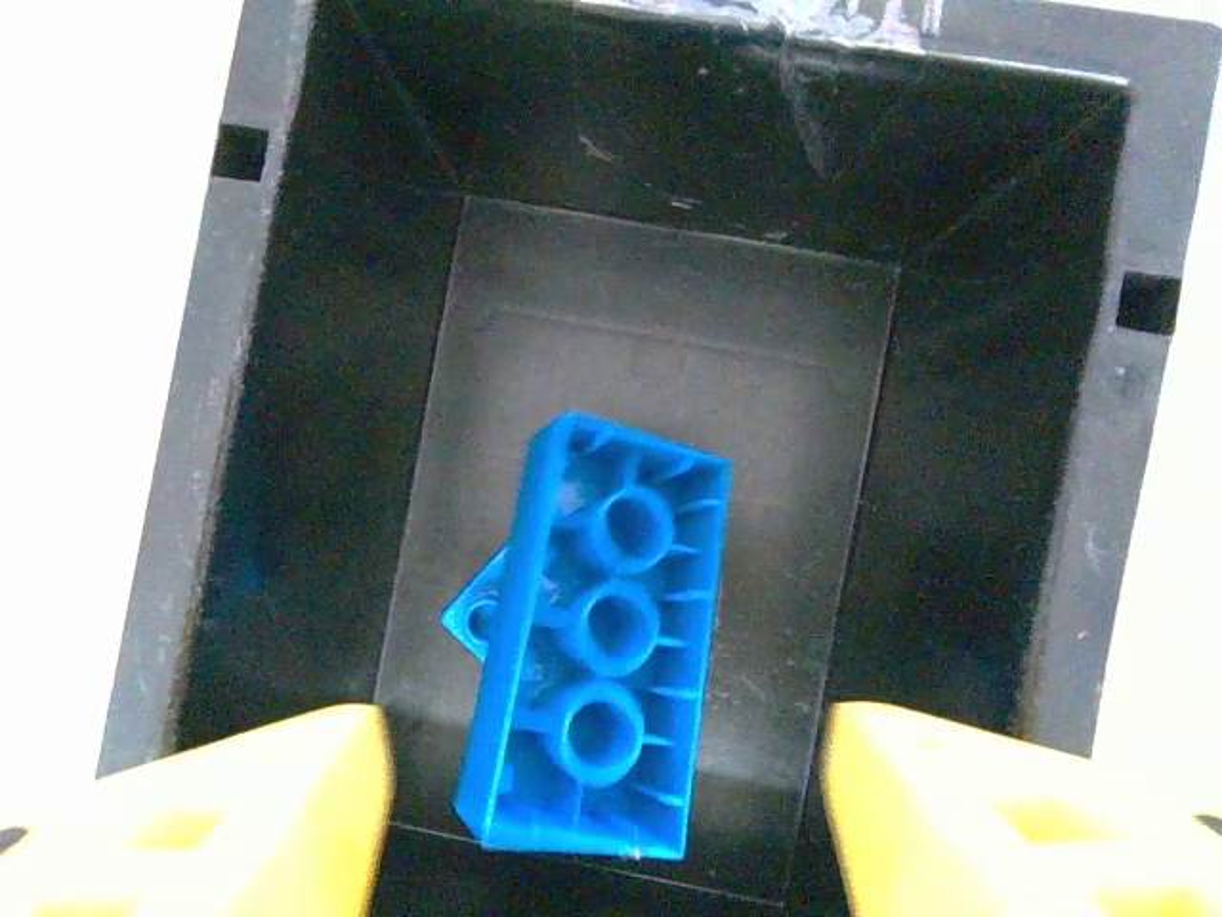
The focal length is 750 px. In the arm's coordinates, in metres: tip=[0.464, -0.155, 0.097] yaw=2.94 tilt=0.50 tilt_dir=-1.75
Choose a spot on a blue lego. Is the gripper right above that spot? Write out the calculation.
Blue lego: at (631, 619)
Going straight down, the gripper lands at: (608, 679)
Offset right in the picture: about 0.004 m
Offset up in the picture: about 0.009 m
Picture right, in the arm's axes = (cos(yaw), sin(yaw)) = (cos(2.94), sin(2.94)) = (-0.980, 0.200)
Picture up, in the arm's axes = (-sin(yaw), cos(yaw)) = (-0.200, -0.980)
Move = offset right * picture right + offset up * picture up = 0.004 * (-0.980, 0.200) + 0.009 * (-0.200, -0.980) = (-0.006, -0.008) m
Goal = tip + move = (0.464, -0.155) + (-0.006, -0.008) = (0.458, -0.163) m
Length of the move = sqrt((-0.006)^2 + (-0.008)^2) = 0.010 m
Lined up (within 0.02 m)? 0.010 < 0.02, so yes
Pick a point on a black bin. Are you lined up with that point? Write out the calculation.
Black bin: at (854, 249)
Going straight down, the gripper lands at: (608, 679)
Offset right in the picture: about 0.052 m
Offset up in the picture: about 0.081 m
Picture right, in the arm's axes = (cos(yaw), sin(yaw)) = (cos(2.94), sin(2.94)) = (-0.980, 0.200)
Picture up, in the arm's axes = (-sin(yaw), cos(yaw)) = (-0.200, -0.980)
Move = offset right * picture right + offset up * picture up = 0.052 * (-0.980, 0.200) + 0.081 * (-0.200, -0.980) = (-0.067, -0.069) m
Goal = tip + move = (0.464, -0.155) + (-0.067, -0.069) = (0.397, -0.224) m
Length of the move = sqrt((-0.067)^2 + (-0.069)^2) = 0.096 m
Lined up (within 0.02 m)? 0.096 >= 0.02, so no
